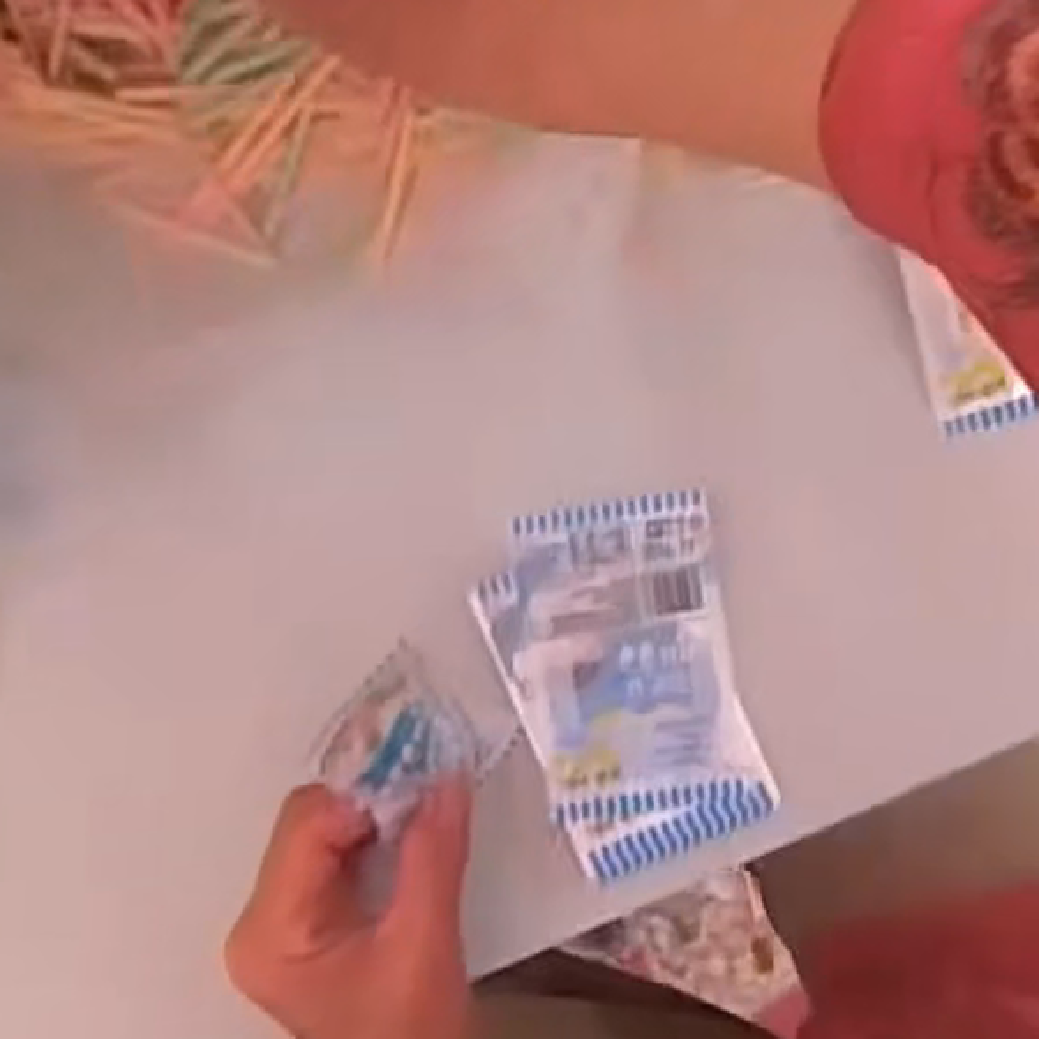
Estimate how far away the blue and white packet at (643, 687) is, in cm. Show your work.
Opposite edges: (557, 506), (646, 873)
Physical span ≈ 12.5 cm
Apparent span = √((646 - 557)² + (873 - 506)²) = 378 px
Focal length ≈ 1400 px
Distance from the camera = focal length · physical span / apparent span = 1400 · 12.5 / 378 = 46.3 cm
